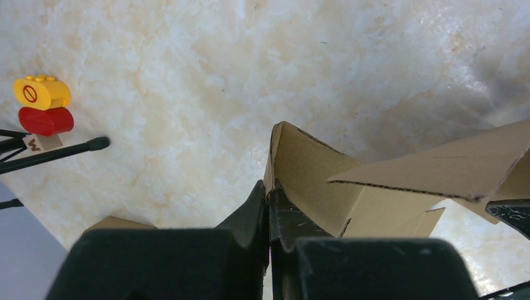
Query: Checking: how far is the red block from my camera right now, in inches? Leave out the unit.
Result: 14.8
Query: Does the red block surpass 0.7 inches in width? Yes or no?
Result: yes
